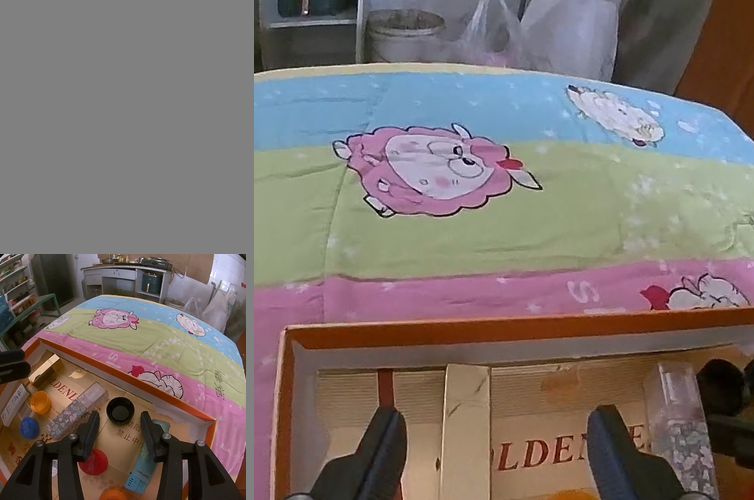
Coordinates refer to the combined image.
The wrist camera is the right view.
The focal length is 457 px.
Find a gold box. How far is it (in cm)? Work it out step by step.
Pixel: (466, 442)
Edge pixels: (441, 441), (491, 442)
Size in pixels = √((491 - 441)² + (442 - 441)²) = 50 px
Physical size ≈ 1.8 cm
Depth = focal length × physical size / size in pixels = 457 × 1.8 / 50 = 16.5 cm
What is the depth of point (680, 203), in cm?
31.2
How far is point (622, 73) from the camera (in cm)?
130.3
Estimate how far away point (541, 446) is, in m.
0.18
